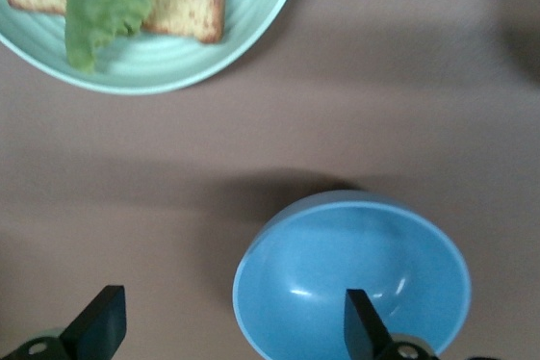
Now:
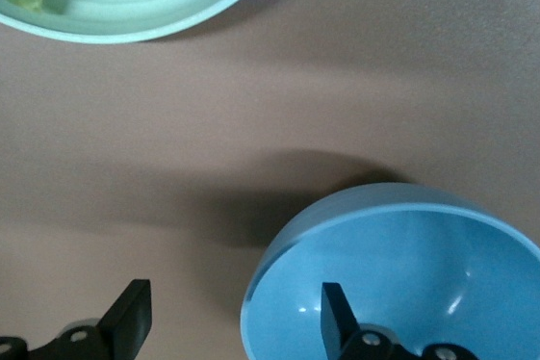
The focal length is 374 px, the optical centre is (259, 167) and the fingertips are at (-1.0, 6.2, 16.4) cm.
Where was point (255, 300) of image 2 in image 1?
[245, 280]
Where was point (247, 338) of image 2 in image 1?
[238, 310]
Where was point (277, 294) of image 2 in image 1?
[263, 275]
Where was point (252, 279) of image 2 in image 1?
[243, 259]
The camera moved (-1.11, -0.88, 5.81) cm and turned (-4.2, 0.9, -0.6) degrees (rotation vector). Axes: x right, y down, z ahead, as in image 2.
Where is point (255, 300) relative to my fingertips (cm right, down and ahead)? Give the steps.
Same point in image 1: (245, 280)
Lens distortion: small
With the camera's turn undone = (245, 280) rotated by (4.2, -0.9, 0.6) degrees = (238, 251)
Disparity in y = 251 - 300 = -49 px
Pixels from centre = 251 - 167 = 84 px
Depth = (focal length · move down - pixels from centre · move ahead) / disparity = (374 · (-0.88) - 84 · 5.81) / (-49) = (-329.12 - 488.04) / (-49) = -817.16 / (-49) = 16.7 cm
Right of the camera = (x - centre x) · depth / focal length = (255 - 259) · 16.7 / 374 = -0.2 cm
Down from the camera = (y - centre y) · depth / focal length = (300 - 167) · 16.7 / 374 = 5.9 cm
Offset = (right, down, depth) - fingertips = (-0.2, 5.9, 16.7) - (-1.0, 6.2, 16.4) = (0.8, -0.3, 0.3) cm
Between the fingers? yes
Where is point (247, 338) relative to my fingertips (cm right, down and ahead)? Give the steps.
Same point in image 1: (238, 310)
Lens distortion: small
With the camera's turn undone = (238, 310) rotated by (4.2, -0.9, 0.6) degrees = (231, 279)
Disparity in y = 279 - 338 = -59 px
Pixels from centre = 279 - 167 = 112 px
Depth = (focal length · move down - pixels from centre · move ahead) / disparity = (374 · (-0.88) - 112 · 5.81) / (-59) = (-329.12 - 650.72) / (-59) = -979.84 / (-59) = 16.6 cm
Right of the camera = (x - centre x) · depth / focal length = (247 - 259) · 16.6 / 374 = -0.5 cm
Down from the camera = (y - centre y) · depth / focal length = (338 - 167) · 16.6 / 374 = 7.6 cm
Offset = (right, down, depth) - fingertips = (-0.5, 7.6, 16.6) - (-1.0, 6.2, 16.4) = (0.5, 1.4, 0.2) cm
Between the fingers? maybe
